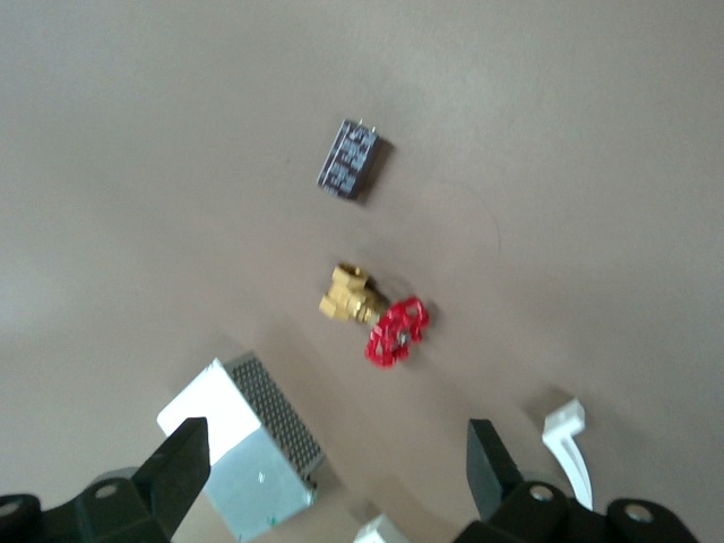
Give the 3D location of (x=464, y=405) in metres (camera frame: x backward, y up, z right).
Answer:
(-0.301, -0.089, 0.068)

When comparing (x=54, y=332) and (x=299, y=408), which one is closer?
(x=299, y=408)

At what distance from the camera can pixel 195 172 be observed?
36.3cm

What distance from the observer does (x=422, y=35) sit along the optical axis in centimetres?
27.3

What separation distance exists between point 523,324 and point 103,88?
405mm

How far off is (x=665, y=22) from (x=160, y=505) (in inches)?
11.96

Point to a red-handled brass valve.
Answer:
(379,318)

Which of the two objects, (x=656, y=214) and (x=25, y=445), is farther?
(x=25, y=445)

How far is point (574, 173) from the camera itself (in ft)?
0.827

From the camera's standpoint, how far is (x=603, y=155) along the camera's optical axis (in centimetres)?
24.4

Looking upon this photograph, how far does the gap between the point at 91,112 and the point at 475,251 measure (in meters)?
0.370

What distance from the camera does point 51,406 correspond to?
50.1cm

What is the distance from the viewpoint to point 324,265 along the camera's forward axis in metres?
0.329

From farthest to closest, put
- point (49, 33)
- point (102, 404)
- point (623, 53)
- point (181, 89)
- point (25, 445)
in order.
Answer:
point (25, 445), point (102, 404), point (49, 33), point (181, 89), point (623, 53)

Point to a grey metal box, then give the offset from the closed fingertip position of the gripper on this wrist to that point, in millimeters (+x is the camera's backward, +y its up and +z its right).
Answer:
[255, 447], offset (-170, -69, -74)

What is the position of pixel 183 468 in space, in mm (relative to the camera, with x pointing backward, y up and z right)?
(-129, -57, -54)

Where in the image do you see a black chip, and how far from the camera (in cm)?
(348, 158), 28.0 cm

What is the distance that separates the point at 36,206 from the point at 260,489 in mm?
371

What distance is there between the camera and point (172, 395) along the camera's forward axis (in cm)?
41.7

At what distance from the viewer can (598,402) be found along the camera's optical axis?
26.6cm
